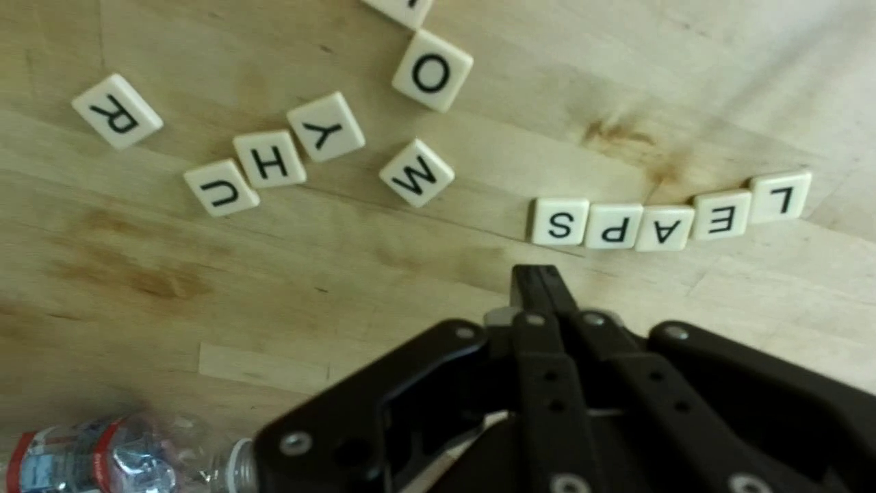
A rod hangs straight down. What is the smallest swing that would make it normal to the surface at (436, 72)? 1 degree.
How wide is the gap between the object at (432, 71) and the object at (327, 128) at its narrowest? 1.6 centimeters.
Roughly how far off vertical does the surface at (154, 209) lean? 90 degrees.
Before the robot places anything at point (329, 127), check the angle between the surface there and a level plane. 1 degree.
